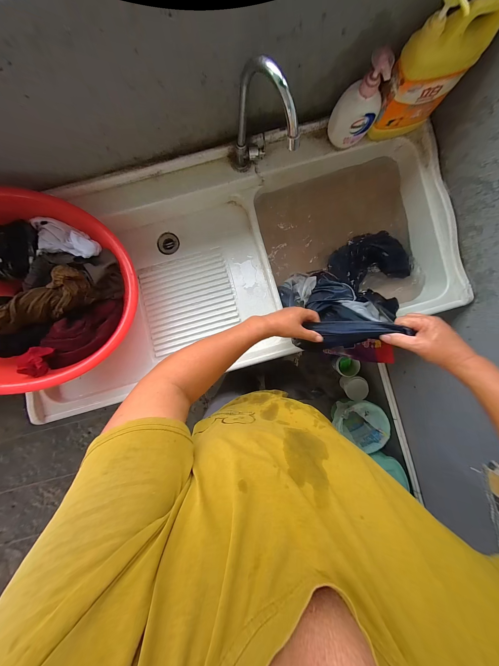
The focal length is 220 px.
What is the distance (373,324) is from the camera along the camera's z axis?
405 mm

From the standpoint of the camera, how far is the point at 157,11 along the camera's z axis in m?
0.311

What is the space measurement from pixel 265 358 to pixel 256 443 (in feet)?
1.137

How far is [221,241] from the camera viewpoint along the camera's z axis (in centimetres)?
66.3

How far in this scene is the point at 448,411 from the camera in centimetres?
82.8

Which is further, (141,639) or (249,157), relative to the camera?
(249,157)

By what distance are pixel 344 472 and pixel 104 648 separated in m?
0.213

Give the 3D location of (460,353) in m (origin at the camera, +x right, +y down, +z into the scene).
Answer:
(0.310, 0.030, 0.323)

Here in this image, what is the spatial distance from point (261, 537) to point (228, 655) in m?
0.057

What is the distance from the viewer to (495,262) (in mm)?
514

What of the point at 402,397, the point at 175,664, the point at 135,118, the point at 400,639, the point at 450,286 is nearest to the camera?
the point at 175,664

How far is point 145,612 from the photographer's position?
125mm

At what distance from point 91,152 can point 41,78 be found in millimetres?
144

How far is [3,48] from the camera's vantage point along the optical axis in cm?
30.6

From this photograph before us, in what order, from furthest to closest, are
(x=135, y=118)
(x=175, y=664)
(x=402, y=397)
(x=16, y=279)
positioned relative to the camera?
(x=402, y=397)
(x=16, y=279)
(x=135, y=118)
(x=175, y=664)

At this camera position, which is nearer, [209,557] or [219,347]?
[209,557]

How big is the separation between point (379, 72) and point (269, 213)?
1.115 feet

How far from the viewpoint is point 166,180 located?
0.579 metres

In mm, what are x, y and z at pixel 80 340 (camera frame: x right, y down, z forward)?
(-399, 18, 521)

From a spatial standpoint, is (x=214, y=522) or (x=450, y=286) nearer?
(x=214, y=522)

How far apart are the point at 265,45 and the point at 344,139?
0.868 feet

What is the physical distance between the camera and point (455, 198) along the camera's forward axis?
55.7 centimetres

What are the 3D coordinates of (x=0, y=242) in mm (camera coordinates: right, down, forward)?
(-551, -201, 487)
